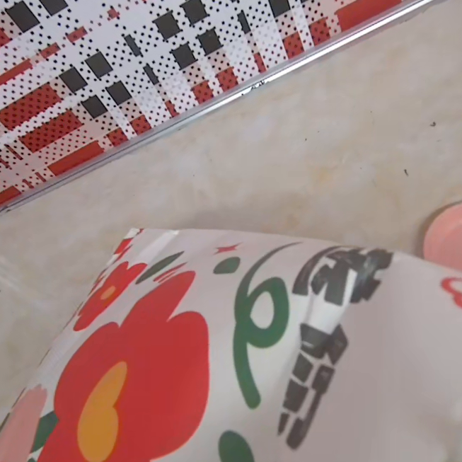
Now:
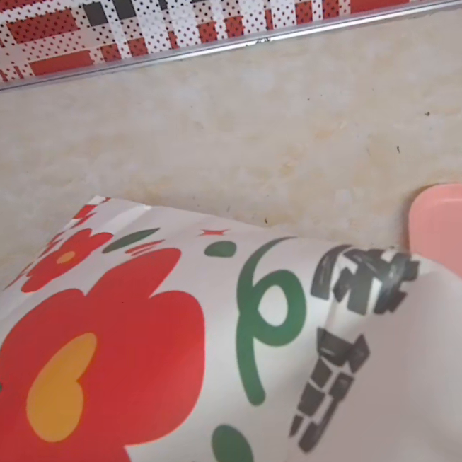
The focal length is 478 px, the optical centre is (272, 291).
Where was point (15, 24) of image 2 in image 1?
[27, 136]
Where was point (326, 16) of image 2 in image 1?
[317, 42]
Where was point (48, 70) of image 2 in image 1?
[65, 168]
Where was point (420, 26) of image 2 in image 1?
[414, 27]
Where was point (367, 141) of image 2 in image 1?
[372, 170]
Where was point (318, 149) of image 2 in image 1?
[322, 191]
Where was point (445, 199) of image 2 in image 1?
out of view
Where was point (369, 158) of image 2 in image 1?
[377, 190]
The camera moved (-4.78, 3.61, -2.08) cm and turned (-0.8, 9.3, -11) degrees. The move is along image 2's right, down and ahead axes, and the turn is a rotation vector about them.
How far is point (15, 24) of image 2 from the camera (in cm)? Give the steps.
Match in image 1: (27, 136)
Lens distortion: small, but non-square pixels can throw off triangulation
Depth ≈ 49.0 cm
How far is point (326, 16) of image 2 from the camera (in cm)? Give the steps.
Match in image 1: (317, 42)
Lens distortion: small, but non-square pixels can throw off triangulation
Depth ≈ 54.2 cm
